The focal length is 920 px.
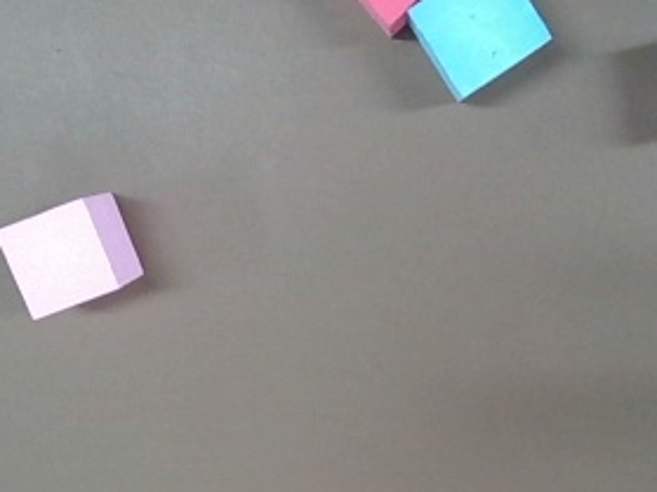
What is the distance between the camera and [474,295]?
0.607m

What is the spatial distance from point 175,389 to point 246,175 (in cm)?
15.6

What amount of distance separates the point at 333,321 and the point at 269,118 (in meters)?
0.140

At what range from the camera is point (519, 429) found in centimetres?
61.5

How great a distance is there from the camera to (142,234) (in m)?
0.619

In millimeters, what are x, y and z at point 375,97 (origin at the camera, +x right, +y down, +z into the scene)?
(31, -95, 598)

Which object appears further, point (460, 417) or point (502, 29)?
point (460, 417)

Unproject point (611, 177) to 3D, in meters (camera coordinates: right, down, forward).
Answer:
(0.183, -0.043, 0.593)

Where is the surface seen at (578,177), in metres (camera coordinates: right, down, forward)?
(0.162, -0.044, 0.594)

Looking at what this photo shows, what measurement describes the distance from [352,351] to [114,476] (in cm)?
19.3

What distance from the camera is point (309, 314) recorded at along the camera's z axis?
24.28 inches

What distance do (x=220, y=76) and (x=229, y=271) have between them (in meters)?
0.128

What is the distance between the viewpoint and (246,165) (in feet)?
1.996

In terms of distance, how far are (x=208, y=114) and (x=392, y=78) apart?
4.79 inches

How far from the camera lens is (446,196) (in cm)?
60.1

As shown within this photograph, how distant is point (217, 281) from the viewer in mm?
619

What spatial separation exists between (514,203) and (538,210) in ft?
0.053

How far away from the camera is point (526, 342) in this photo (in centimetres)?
60.8

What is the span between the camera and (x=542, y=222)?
599 millimetres
